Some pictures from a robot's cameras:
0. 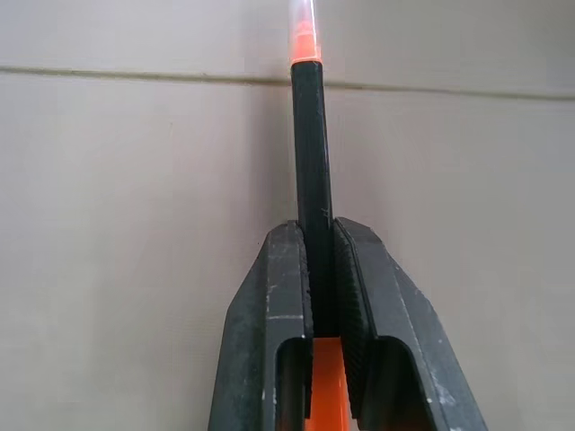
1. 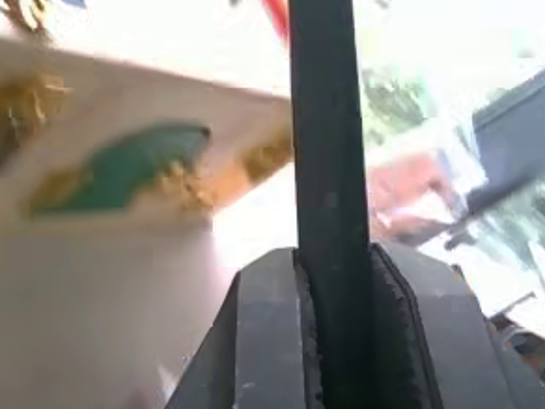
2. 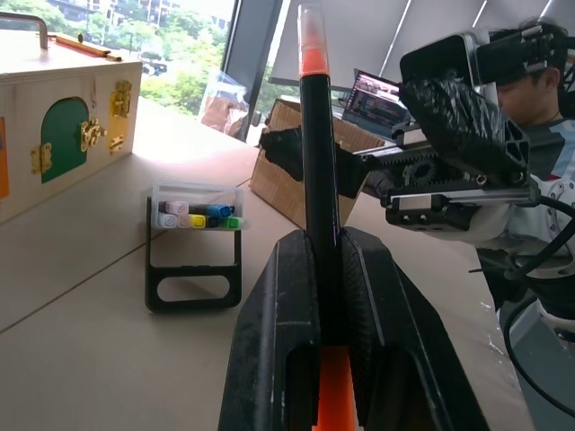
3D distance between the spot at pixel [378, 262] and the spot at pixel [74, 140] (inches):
15.6
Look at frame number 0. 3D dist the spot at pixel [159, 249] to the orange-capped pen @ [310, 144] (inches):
2.1
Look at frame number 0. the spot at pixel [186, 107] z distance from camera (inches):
4.9
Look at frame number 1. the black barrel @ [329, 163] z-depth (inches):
3.8
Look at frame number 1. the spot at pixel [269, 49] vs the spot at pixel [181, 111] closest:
spot at pixel [181, 111]
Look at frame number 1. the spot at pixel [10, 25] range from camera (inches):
8.4
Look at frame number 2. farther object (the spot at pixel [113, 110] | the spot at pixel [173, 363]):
spot at pixel [113, 110]
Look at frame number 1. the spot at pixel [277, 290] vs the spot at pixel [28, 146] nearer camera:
spot at pixel [277, 290]
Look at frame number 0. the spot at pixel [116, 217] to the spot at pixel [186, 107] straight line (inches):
1.8
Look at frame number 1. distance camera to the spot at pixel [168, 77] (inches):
10.8
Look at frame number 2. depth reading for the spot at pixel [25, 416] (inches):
7.5
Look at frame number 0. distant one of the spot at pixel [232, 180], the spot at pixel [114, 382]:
spot at pixel [232, 180]
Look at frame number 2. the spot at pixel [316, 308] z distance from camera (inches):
2.5
